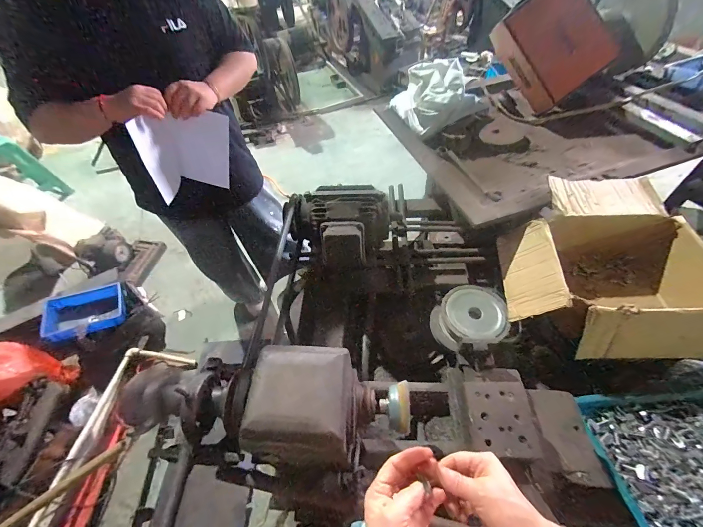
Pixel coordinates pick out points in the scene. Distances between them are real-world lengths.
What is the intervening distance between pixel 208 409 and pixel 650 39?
1.940 meters

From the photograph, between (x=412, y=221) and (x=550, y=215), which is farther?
(x=412, y=221)

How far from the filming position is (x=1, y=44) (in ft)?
2.308

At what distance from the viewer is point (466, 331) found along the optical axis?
72.4 centimetres

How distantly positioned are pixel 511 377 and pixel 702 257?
1.870 ft

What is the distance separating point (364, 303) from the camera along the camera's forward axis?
2.854 feet

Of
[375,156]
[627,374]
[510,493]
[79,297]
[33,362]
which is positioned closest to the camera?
[510,493]

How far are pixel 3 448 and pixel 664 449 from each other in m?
2.038

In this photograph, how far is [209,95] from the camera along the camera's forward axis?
80.6cm

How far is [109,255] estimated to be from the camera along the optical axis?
1897mm

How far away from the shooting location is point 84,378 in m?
1.476

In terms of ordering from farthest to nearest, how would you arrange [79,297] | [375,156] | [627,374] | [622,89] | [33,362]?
[375,156] > [79,297] > [33,362] > [622,89] > [627,374]

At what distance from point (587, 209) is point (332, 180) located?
80.90 inches

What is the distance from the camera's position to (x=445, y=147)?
1.069 m

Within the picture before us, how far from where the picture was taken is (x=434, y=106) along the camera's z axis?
40.57 inches

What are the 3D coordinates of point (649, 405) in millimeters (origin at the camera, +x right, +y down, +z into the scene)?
(654, 311, 675)

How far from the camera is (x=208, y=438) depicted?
50.3 centimetres

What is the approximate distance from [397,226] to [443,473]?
70.4 cm

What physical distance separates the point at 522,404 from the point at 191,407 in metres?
0.529

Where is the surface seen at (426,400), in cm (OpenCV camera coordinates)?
(14.2, 26.1, 58.5)

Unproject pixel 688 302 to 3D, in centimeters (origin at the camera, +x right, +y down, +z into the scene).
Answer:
(88.7, 10.3, 81.0)

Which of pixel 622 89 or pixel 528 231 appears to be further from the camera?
pixel 622 89

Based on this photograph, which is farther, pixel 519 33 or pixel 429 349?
pixel 519 33
